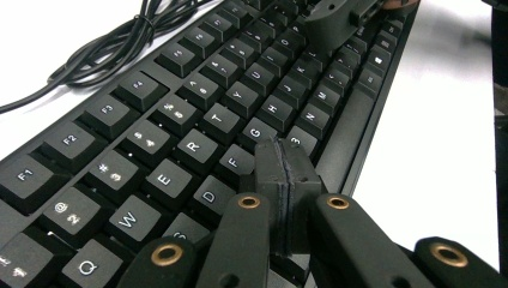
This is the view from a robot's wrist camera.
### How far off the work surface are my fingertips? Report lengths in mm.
25

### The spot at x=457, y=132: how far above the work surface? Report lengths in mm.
0

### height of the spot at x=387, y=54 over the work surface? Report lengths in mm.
16

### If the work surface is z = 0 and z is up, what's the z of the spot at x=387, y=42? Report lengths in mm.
16

